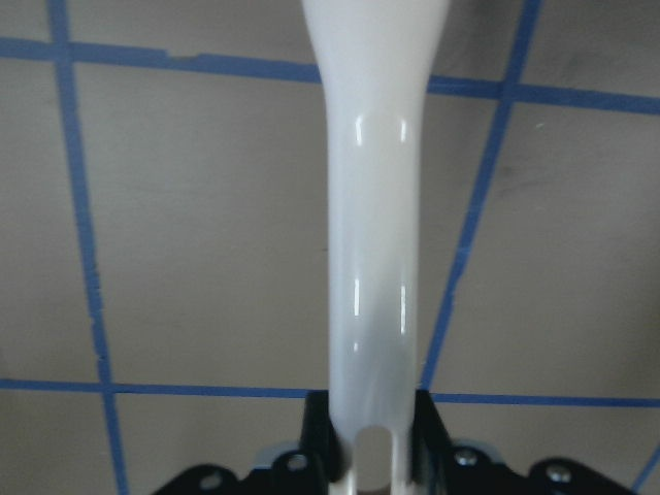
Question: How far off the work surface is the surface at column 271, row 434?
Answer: 0.0 cm

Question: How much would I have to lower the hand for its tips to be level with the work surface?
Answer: 16.6 cm

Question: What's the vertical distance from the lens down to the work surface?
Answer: 27.7 cm

